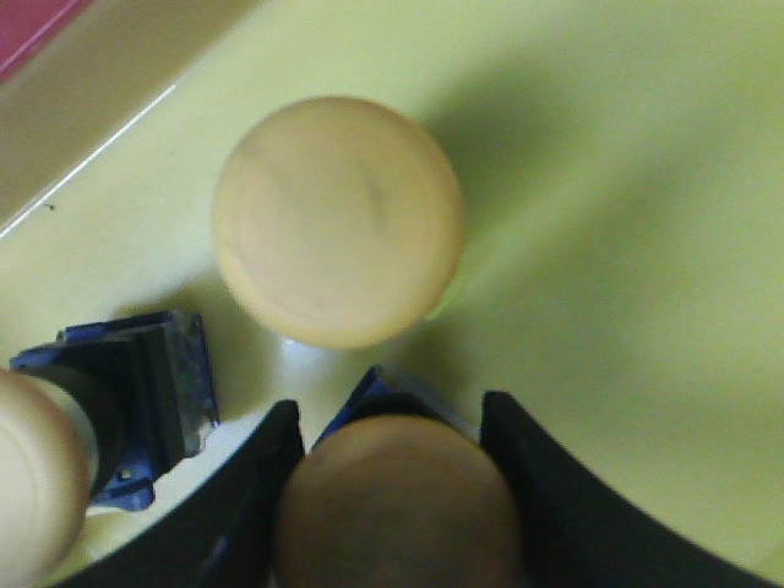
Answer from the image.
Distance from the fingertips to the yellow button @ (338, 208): 5.1 cm.
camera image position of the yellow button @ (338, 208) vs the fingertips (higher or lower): Higher.
